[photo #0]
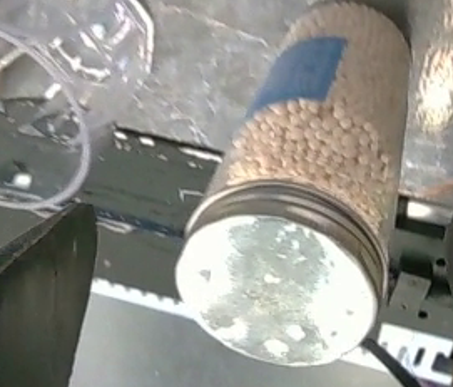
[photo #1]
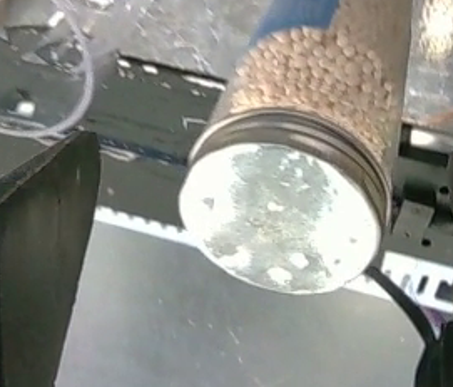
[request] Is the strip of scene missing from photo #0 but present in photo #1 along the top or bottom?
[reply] bottom
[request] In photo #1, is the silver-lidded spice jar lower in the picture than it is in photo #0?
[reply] no
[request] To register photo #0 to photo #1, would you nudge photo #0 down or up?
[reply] up
